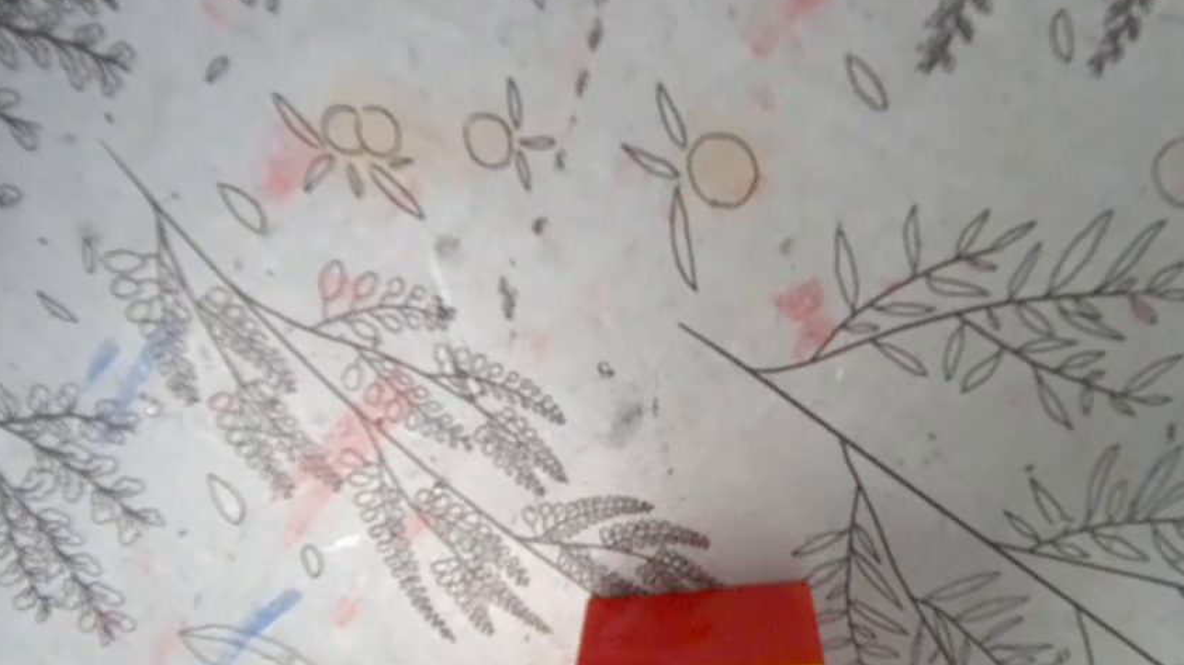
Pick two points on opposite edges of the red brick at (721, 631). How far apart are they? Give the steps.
Real span ≈ 3.1 cm
Edges: (579, 642), (818, 625)
Apparent span = sqrt((818 - 579)^2 + (642 - 625)^2) = 240 px
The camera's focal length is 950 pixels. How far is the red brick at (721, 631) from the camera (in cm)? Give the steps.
Distance from the camera = focal length * real span / apparent span = 950 * 3.1 / 240 = 12.3 cm
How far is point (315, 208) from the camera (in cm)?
11.3
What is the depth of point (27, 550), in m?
0.128
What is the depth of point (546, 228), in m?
0.115
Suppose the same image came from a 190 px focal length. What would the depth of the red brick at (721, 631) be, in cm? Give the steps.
Distance from the camera = focal length * real span / apparent span = 190 * 3.1 / 240 = 2.5 cm
